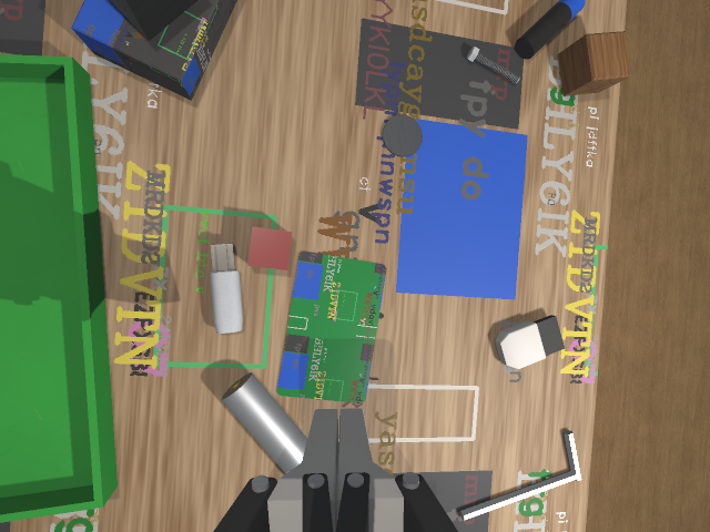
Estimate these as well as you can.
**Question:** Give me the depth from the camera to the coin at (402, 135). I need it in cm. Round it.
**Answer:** 25 cm.

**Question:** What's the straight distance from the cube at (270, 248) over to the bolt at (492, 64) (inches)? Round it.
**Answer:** 7 in.

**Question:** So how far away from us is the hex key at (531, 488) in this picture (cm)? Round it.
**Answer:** 28 cm.

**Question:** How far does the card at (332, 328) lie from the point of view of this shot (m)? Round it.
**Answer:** 0.25 m.

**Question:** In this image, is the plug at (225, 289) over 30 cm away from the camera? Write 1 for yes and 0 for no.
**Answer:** 0

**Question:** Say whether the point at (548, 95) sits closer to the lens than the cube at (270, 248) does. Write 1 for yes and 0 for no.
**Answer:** 0

